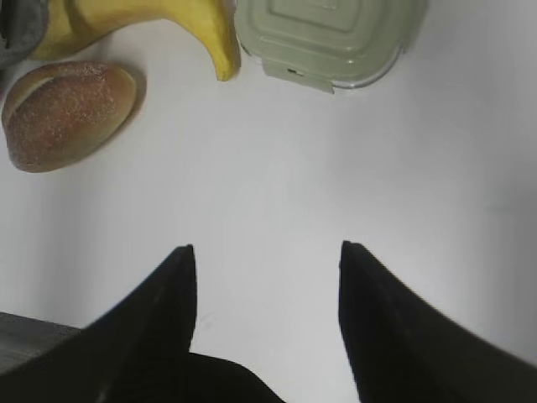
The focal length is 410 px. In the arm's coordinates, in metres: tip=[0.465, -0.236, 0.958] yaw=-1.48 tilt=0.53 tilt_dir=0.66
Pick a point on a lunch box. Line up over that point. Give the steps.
Lunch box: pixel (331, 37)
Going straight down, the gripper lands at: (337, 226)
Error right in the image ~ 0.004 m
Error up in the image ~ 0.110 m
Image right, in the arm's axes = (cos(yaw), sin(yaw)) = (cos(-1.48), sin(-1.48)) = (0.091, -0.996)
Image up, in the arm's axes = (-sin(yaw), cos(yaw)) = (0.996, 0.091)
Move = error right * image right + error up * image up = 0.004 * (0.091, -0.996) + 0.110 * (0.996, 0.091) = (0.110, 0.006) m
New position = tip + move = (0.465, -0.236) + (0.110, 0.006) = (0.575, -0.230) m
Length of the move = sqrt(0.110**2 + 0.006**2) = 0.110 m
Lined up already (within 0.02 m)? 0.110 >= 0.02, so no
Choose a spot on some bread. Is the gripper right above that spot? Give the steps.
Bread: pixel (67, 112)
Going straight down, the gripper lands at: (337, 226)
Error right in the image ~ -0.180 m
Error up in the image ~ 0.080 m
Image right, in the arm's axes = (cos(yaw), sin(yaw)) = (cos(-1.48), sin(-1.48)) = (0.091, -0.996)
Image up, in the arm's axes = (-sin(yaw), cos(yaw)) = (0.996, 0.091)
Move = error right * image right + error up * image up = -0.180 * (0.091, -0.996) + 0.080 * (0.996, 0.091) = (0.063, 0.187) m
New position = tip + move = (0.465, -0.236) + (0.063, 0.187) = (0.528, -0.049) m
Length of the move = sqrt(0.063**2 + 0.187**2) = 0.197 m
Lined up (within 0.02 m)? 0.197 >= 0.02, so no
